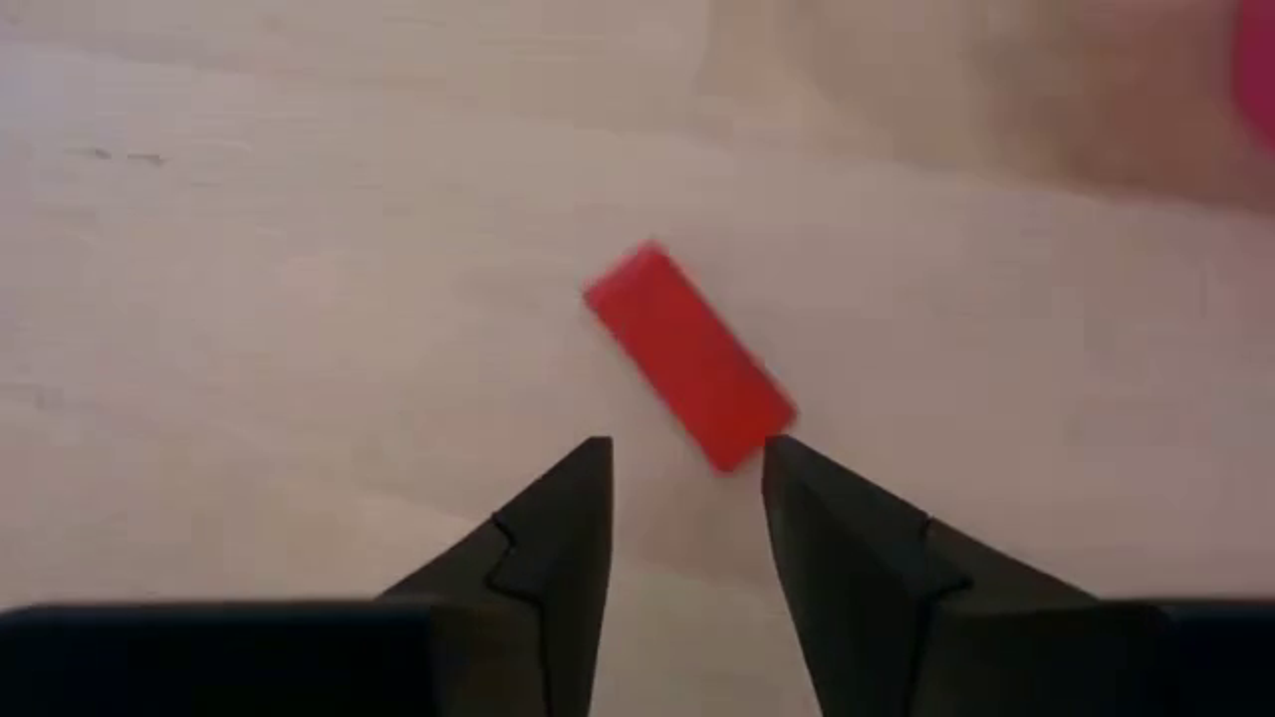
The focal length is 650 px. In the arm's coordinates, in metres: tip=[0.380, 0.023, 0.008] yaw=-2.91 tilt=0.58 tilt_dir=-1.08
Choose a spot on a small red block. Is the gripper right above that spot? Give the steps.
Small red block: pixel (692, 359)
Where the gripper would land: (705, 467)
Offset right in the picture ≈ -0.003 m
Offset up in the picture ≈ 0.022 m
Picture right, in the arm's axes = (cos(yaw), sin(yaw)) = (cos(-2.91), sin(-2.91)) = (-0.973, -0.230)
Picture up, in the arm's axes = (-sin(yaw), cos(yaw)) = (0.230, -0.973)
Move = offset right × picture right + offset up × picture up = -0.003 × (-0.973, -0.230) + 0.022 × (0.230, -0.973) = (0.008, -0.021) m
Target = tip + move = (0.380, 0.023) + (0.008, -0.021) = (0.388, 0.002) m
Length of the move = √(0.008² + (-0.021)²) = 0.022 m
Lined up (within 0.02 m)? 0.022 ≥ 0.02, so no
